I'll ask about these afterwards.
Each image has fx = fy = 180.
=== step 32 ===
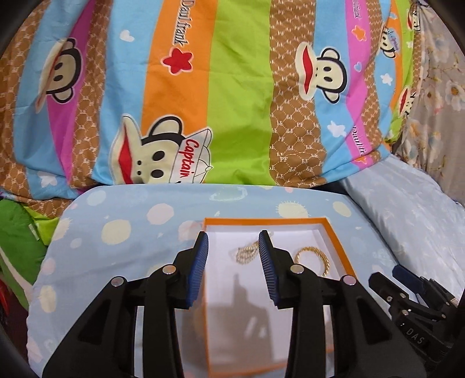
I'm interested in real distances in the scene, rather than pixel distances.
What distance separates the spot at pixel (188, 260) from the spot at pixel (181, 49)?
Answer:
15.8 inches
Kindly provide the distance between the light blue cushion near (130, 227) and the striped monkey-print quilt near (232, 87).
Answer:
13.4 inches
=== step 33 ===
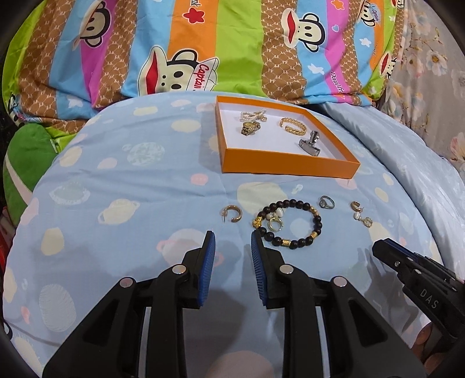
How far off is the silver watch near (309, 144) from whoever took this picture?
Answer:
11.0 inches
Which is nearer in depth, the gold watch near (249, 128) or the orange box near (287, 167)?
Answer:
the orange box
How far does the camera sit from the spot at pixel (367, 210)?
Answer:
7.7 inches
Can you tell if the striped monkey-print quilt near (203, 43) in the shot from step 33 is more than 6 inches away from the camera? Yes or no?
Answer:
yes
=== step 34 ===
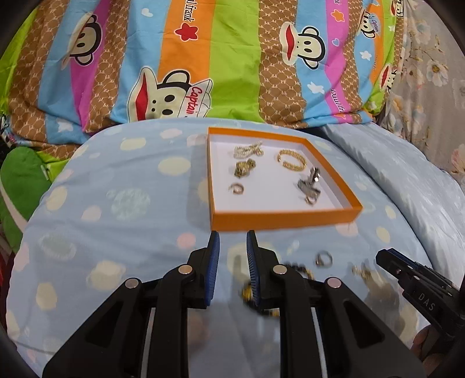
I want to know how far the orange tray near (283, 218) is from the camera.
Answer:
7.1 inches
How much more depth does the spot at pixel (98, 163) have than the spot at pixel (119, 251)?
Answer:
3.6 inches
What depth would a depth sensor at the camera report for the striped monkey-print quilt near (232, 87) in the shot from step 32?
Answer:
13.6 inches
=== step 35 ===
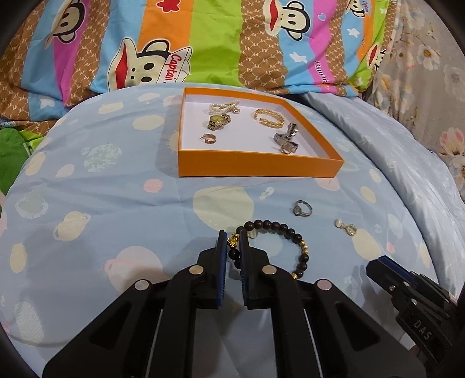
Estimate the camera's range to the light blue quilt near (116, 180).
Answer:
6.1 inches
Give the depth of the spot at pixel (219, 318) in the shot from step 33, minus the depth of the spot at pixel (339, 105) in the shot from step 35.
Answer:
-13.4 inches
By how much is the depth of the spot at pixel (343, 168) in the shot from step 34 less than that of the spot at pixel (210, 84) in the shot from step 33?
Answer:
3.5 inches
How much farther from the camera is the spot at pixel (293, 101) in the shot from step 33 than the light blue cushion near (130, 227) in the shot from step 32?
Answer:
8.8 inches
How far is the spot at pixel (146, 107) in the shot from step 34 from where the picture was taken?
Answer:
14.4 inches
